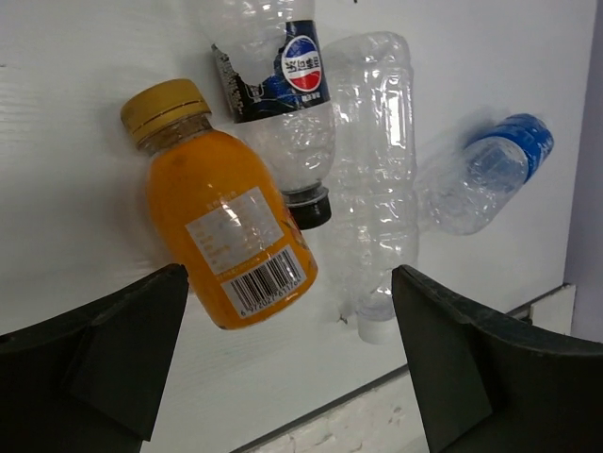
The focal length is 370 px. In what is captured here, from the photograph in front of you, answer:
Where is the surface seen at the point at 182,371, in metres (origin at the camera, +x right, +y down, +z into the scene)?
(-0.076, 0.087, 0.229)

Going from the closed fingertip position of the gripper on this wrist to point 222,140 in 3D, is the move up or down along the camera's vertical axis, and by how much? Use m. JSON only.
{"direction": "up", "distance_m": 0.060}

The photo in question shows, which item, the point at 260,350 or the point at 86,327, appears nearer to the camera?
the point at 86,327

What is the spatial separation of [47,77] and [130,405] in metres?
0.15

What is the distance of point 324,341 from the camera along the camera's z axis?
0.30 meters

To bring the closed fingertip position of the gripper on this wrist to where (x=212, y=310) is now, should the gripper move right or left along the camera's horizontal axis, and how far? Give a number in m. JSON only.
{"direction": "left", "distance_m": 0.039}

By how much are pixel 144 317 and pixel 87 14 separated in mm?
154

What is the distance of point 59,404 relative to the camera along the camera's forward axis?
0.239 ft

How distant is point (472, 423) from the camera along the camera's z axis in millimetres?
81

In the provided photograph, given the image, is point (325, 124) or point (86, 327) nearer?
point (86, 327)

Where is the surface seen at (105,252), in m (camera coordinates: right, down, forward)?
(-0.104, 0.011, 0.193)

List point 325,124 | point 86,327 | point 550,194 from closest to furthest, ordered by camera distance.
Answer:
point 86,327 → point 325,124 → point 550,194

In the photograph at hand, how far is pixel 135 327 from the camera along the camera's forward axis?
105 mm

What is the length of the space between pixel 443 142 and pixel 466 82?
0.234 feet

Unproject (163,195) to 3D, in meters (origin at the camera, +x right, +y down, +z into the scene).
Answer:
(-0.063, -0.016, 0.165)

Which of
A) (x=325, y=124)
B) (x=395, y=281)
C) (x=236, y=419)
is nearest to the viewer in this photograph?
(x=395, y=281)

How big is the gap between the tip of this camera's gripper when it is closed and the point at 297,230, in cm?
4.3

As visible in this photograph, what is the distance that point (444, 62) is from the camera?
1.141 ft

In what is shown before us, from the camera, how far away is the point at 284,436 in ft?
0.94

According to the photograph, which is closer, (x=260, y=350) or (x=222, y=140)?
(x=222, y=140)

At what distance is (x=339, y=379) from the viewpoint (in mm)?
320

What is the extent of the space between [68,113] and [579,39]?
682mm

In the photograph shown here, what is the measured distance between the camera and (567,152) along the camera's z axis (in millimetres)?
575

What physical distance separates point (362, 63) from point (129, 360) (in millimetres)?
202

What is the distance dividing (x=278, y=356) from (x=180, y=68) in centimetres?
20.3

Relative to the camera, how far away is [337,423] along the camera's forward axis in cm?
31.8

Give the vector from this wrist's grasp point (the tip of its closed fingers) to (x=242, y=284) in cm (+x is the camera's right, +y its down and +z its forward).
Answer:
(-2.2, 0.8, 1.8)
